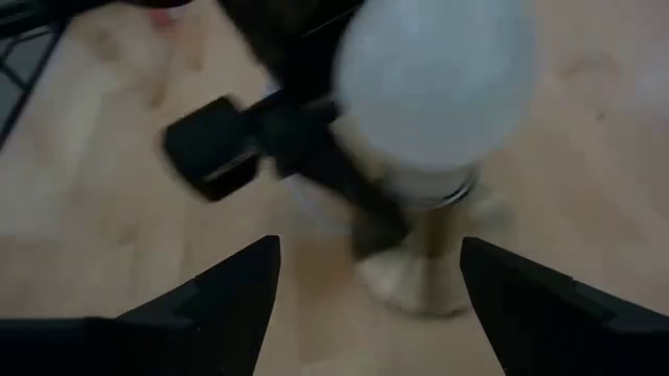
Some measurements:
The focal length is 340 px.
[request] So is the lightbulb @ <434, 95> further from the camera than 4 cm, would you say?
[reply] yes
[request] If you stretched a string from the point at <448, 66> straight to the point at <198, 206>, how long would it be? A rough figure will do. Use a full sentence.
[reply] Between the point at <448, 66> and the point at <198, 206>, the distance is 23 cm.
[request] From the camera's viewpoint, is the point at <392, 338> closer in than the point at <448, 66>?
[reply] no
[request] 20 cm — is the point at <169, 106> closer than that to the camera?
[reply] no
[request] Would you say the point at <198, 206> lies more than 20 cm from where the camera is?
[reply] yes
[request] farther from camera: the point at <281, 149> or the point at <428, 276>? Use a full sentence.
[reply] Checking the point at <281, 149> against the point at <428, 276>, the farther from the camera turns out to be the point at <428, 276>.
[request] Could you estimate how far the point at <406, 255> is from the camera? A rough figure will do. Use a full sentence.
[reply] The distance from the camera to the point at <406, 255> comes out to 21 cm.
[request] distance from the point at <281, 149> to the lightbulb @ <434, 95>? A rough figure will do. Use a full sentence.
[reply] The point at <281, 149> and the lightbulb @ <434, 95> are 8 cm apart.
